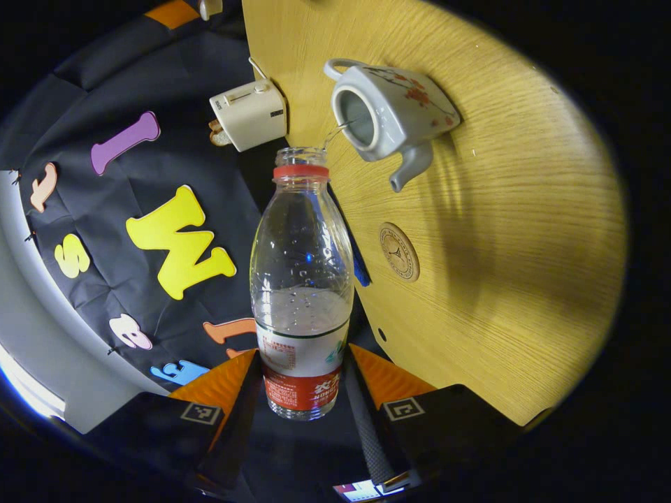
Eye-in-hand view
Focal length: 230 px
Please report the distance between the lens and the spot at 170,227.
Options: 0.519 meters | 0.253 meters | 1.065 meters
0.519 meters
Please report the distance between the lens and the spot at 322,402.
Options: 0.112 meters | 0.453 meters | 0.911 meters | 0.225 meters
0.112 meters
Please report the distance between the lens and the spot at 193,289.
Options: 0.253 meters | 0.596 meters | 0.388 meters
0.596 meters
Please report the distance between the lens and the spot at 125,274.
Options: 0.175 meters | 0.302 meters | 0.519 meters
0.519 meters
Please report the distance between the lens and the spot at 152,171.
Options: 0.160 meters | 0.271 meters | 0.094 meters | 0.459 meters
0.459 meters
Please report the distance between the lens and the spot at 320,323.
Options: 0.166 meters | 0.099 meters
0.099 meters
